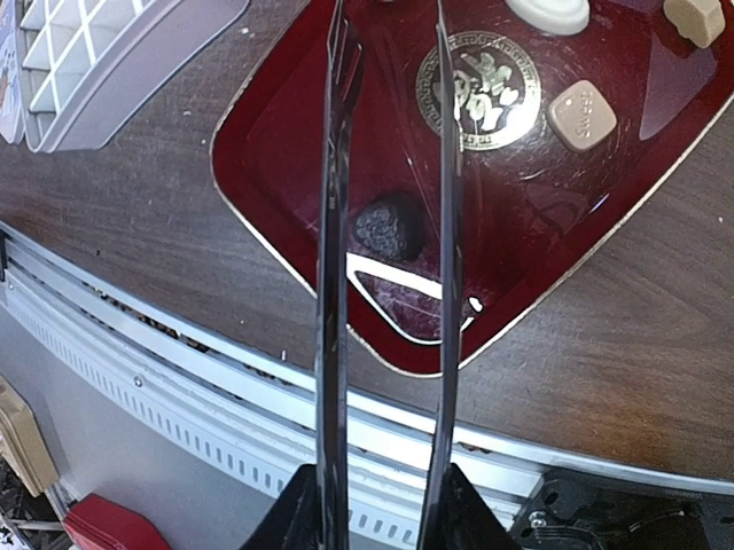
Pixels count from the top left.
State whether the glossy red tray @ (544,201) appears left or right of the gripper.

right

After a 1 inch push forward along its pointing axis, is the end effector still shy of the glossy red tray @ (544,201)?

yes

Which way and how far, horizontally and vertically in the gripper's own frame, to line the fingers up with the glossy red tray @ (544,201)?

right 73 mm and up 52 mm

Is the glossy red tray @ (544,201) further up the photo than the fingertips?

yes

